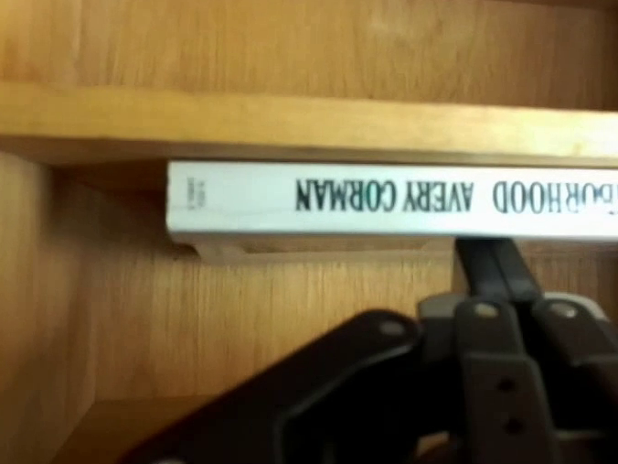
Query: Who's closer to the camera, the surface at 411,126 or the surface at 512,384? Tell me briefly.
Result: The closer one is the surface at 512,384.
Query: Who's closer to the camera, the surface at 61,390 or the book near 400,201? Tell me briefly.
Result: The closer one is the book near 400,201.
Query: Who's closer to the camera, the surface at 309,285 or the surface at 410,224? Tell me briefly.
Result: The closer one is the surface at 410,224.
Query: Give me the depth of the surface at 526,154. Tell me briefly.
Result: Close to 0.130m.
